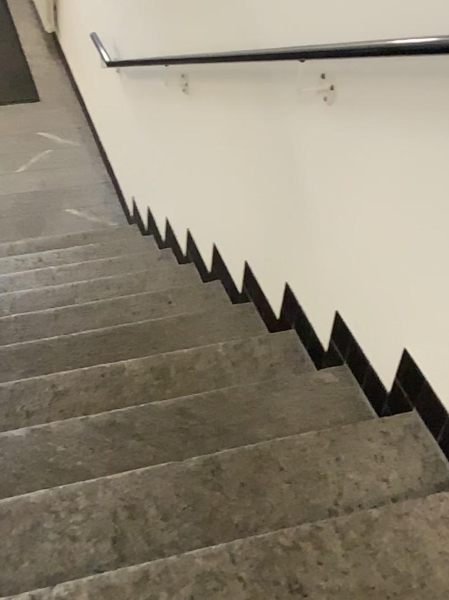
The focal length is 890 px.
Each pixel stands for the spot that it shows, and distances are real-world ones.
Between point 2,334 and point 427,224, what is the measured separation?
1.59 m

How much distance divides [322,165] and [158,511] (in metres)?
1.03

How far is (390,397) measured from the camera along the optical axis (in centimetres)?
213

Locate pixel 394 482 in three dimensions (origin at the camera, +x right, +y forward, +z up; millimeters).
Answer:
(340, 1830, -366)

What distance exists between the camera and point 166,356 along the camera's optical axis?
8.62ft

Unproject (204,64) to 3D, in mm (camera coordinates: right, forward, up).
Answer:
(-71, 3150, 835)

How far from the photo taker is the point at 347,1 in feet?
6.67

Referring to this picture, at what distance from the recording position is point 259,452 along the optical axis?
6.39 feet

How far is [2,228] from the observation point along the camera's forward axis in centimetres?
447

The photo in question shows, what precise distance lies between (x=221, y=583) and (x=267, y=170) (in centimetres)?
153

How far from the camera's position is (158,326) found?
2913 mm

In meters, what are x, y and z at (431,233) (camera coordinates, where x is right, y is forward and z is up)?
(0.43, 1.86, 0.14)

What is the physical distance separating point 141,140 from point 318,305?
1962 mm

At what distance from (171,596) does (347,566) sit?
303mm

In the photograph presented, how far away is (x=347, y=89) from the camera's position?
213cm

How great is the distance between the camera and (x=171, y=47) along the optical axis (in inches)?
138

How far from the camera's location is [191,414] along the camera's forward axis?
221cm
